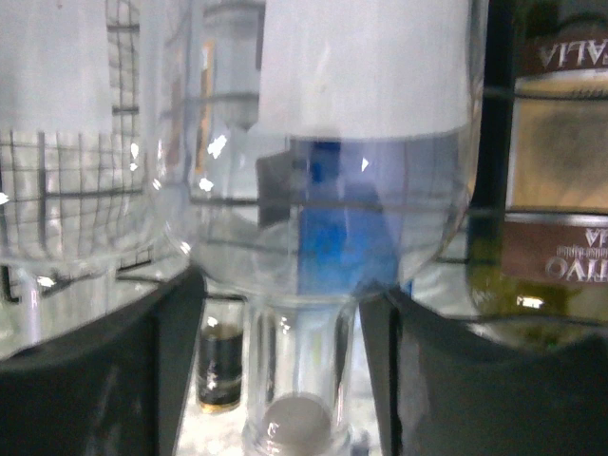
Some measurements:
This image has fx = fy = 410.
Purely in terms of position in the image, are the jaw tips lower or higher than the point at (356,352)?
Higher.
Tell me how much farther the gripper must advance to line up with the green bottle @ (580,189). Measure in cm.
3.6 centimetres.
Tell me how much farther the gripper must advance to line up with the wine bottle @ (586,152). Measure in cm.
4.5 centimetres.
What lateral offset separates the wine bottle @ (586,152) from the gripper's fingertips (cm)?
Right: 12.0 centimetres.
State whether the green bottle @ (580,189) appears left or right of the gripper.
Right.
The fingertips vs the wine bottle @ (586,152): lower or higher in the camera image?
Lower.
